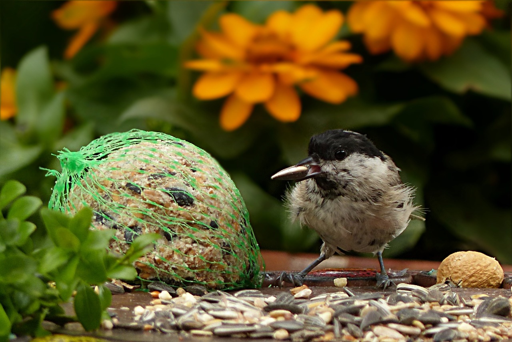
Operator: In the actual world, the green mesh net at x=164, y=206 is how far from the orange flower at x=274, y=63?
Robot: 3.9 inches
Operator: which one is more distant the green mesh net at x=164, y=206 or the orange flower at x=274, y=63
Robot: the orange flower
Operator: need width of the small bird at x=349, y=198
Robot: 1.7 inches
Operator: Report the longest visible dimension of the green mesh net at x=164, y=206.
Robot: 3.1 inches
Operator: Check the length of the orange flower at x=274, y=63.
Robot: 2.8 inches
